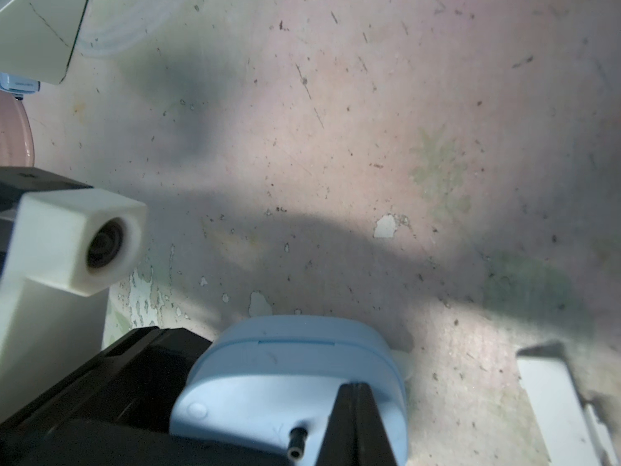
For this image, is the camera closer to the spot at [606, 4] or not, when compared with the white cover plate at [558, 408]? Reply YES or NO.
YES

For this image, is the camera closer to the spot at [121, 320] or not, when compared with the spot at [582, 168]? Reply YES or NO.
NO

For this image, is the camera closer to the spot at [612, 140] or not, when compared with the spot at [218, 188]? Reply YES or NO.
YES

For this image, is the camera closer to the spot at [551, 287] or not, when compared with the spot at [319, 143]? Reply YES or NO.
YES

